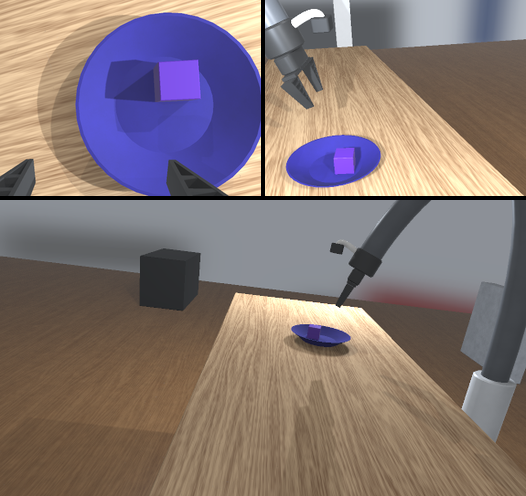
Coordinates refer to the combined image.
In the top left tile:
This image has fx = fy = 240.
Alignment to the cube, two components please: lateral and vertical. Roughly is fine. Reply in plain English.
The gripper is lined up with the cube once it moves 0.06m to the right and 0.02m up.
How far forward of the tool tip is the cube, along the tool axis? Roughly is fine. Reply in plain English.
The remaining forward travel before the fingers are even with the cube is 0.09m.
